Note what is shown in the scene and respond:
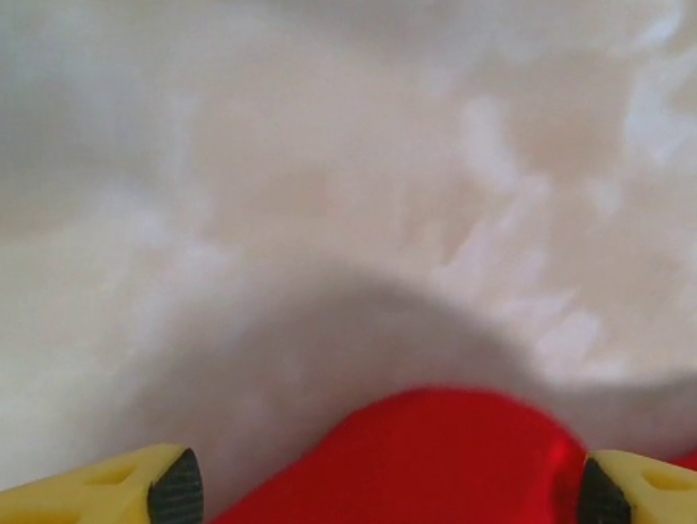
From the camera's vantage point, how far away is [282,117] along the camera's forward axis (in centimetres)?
13.6

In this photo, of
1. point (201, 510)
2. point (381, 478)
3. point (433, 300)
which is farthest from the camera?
point (433, 300)

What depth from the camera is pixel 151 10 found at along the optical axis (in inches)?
4.87

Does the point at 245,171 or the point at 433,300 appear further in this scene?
the point at 433,300

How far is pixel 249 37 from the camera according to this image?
0.130m

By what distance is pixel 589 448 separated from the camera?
18.6cm

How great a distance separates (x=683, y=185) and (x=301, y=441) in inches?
5.07

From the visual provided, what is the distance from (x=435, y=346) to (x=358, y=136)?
5.7 cm

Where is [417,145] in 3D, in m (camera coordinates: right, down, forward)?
(0.016, -0.027, 0.147)

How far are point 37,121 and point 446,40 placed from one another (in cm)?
8.9

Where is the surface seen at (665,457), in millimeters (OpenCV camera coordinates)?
(103, 64, 198)

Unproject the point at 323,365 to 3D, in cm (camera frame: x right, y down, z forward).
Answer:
(-0.6, 2.5, 15.2)

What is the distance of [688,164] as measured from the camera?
0.175m

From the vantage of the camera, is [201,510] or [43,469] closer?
[201,510]

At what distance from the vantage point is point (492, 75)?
0.149 m

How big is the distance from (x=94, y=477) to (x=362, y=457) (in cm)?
7.0

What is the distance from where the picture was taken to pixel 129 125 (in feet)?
0.417

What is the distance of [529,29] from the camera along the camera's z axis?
0.149 metres

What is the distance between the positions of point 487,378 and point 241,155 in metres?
0.088

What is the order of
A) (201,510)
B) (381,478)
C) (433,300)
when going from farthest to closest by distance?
(433,300) > (381,478) > (201,510)

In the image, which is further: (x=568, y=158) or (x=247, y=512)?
(x=568, y=158)

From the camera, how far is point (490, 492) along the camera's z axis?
13.4 cm

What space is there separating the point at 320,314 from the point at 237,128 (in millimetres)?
47
